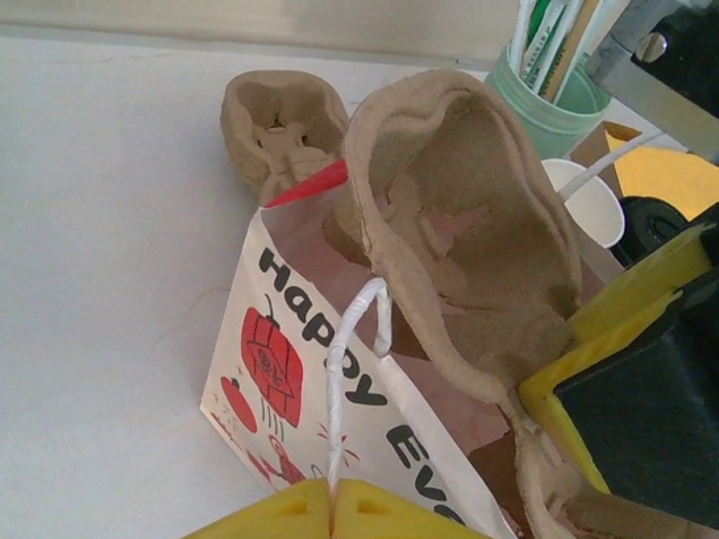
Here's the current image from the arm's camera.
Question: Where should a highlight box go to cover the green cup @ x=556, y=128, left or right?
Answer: Right.

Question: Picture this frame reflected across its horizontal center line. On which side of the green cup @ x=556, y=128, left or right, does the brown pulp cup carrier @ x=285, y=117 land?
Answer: Left.

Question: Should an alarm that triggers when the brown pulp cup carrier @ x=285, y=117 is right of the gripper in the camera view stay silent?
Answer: Yes.

